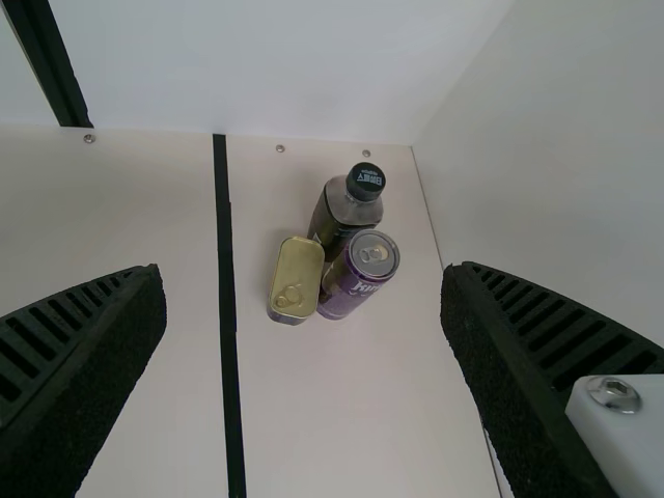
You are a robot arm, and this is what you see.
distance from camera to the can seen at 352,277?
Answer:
Around 40.6 centimeters.
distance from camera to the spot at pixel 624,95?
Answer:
Around 34.9 centimeters.
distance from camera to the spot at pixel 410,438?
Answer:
Around 48.9 centimeters.
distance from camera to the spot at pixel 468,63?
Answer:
Around 54.3 centimeters.
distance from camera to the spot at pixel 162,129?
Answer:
Around 57.1 centimeters.
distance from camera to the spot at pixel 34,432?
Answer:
Around 6.1 centimeters.
